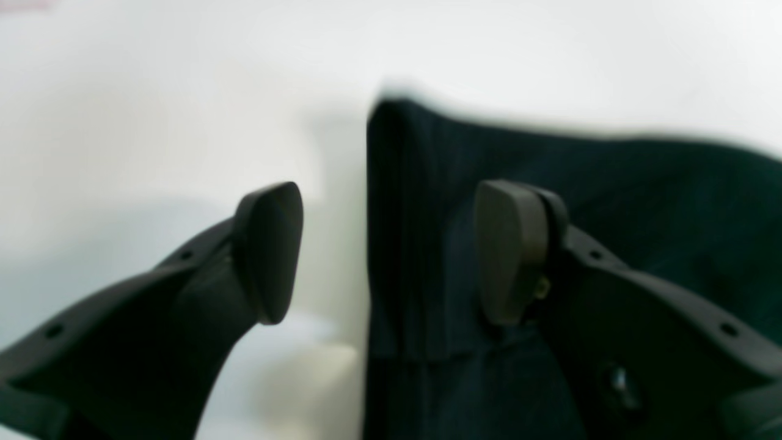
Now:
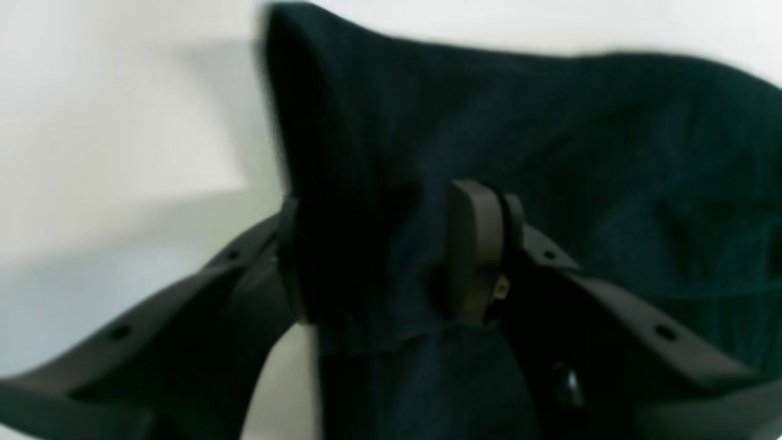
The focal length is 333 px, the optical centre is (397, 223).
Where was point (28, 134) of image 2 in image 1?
[146, 141]
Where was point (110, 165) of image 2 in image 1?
[207, 171]
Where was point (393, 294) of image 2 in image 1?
[440, 304]
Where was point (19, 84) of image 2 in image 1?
[146, 102]
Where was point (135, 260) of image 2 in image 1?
hidden
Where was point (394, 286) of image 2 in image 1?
[441, 297]
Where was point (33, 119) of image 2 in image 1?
[152, 130]
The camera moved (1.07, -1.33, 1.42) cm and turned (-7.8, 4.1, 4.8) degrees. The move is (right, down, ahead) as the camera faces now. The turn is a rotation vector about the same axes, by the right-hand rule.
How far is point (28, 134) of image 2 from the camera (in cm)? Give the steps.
In image 1: (146, 141)
Lens distortion: too large to triangulate
Estimated depth ≈ 12.4 cm
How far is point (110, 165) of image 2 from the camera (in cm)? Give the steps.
In image 1: (207, 171)
Lens distortion: small
Without the rotation = (207, 171) rotated by (7.8, -4.1, -4.8) degrees = (162, 138)
Shift in x = 162 - 110 = 52 px
Pixels from centre = 162 - 397 = -235 px
Depth = (focal length * move right - pixels from centre * move ahead) / shift = (333 * 1.07 - (-235) * 1.42) / 52 = (356.31 - (-333.7)) / 52 = 690.01 / 52 = 13.3 cm
